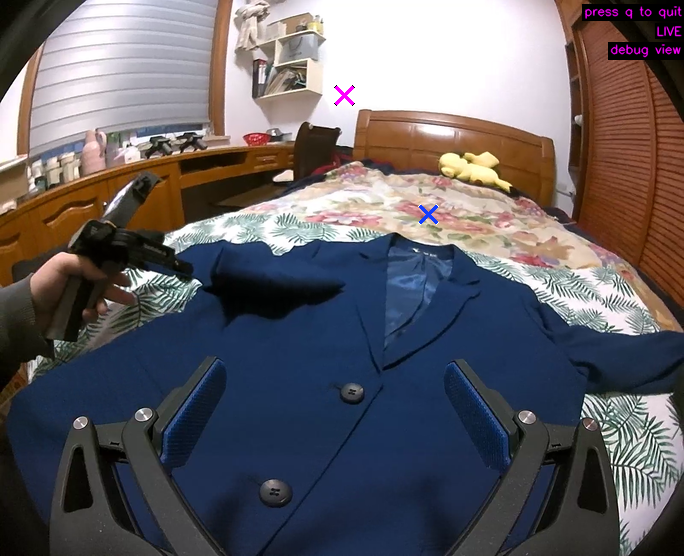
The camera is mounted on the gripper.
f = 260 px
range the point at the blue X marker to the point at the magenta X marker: 1524 mm
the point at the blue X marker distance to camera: 847 mm
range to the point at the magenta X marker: 1687 mm
